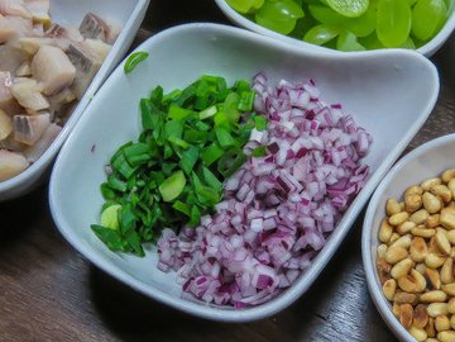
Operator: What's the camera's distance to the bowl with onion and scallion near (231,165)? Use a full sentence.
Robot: Along the camera's viewing axis, the bowl with onion and scallion near (231,165) is 47.4 cm out.
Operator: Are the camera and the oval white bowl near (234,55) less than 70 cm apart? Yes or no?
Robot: Yes.
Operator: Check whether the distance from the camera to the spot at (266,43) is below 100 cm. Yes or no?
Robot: Yes.
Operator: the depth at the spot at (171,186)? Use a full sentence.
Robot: The range from the camera to the spot at (171,186) is 46.6 cm.
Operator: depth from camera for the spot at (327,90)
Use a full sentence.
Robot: From the viewpoint of this photo, the spot at (327,90) is 50.5 cm away.
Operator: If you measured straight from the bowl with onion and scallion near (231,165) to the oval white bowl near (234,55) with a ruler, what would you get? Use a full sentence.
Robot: Between the bowl with onion and scallion near (231,165) and the oval white bowl near (234,55), the distance is 5.7 cm.
